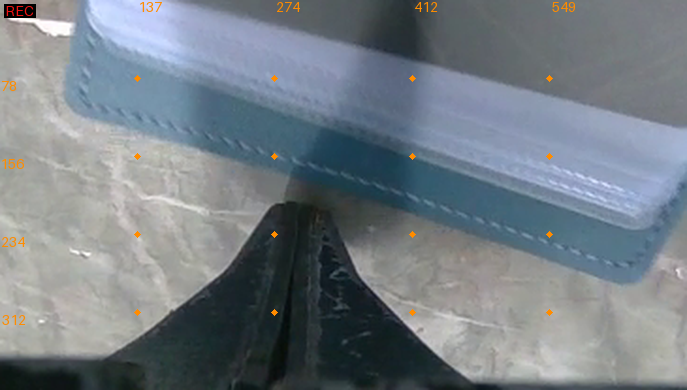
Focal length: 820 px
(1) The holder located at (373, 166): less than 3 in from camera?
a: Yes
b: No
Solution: b
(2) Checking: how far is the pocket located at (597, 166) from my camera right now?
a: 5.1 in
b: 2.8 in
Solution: a
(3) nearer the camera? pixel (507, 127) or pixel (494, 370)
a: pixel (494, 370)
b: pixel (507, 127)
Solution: b
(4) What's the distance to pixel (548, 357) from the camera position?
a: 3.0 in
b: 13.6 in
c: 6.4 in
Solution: c
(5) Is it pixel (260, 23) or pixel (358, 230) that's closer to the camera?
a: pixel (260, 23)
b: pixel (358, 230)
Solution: a
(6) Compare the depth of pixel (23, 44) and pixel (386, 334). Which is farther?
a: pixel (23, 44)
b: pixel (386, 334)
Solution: a
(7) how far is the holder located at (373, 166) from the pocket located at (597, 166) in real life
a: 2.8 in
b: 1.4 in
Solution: b
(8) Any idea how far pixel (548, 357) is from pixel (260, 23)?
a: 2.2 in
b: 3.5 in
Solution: b
